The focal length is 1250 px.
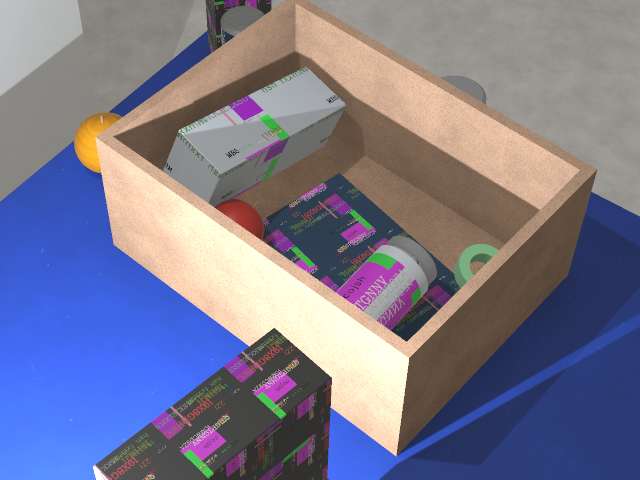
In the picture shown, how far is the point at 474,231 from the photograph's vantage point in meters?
1.396

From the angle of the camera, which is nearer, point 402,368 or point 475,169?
point 402,368

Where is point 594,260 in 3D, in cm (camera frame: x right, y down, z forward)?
(30.3, 2.3, 137.6)

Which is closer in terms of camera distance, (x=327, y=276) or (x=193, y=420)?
(x=193, y=420)

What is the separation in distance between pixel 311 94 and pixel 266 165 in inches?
4.02

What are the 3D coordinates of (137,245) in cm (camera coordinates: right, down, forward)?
(-19.5, 0.6, 133.5)

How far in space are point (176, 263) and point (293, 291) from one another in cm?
18.8

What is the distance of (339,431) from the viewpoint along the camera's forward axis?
1232mm

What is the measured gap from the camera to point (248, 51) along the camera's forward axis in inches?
53.54

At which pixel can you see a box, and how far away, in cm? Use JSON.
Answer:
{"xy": [254, 137], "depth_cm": 131.1}

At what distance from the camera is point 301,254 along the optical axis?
4.392 feet

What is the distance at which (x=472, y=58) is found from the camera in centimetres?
251.4

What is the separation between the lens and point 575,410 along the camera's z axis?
125.3cm

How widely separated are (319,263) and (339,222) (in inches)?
2.43

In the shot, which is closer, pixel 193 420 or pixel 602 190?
pixel 193 420

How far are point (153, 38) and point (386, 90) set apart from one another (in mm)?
1263

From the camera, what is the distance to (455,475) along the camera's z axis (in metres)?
1.204

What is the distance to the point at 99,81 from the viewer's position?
96.49 inches
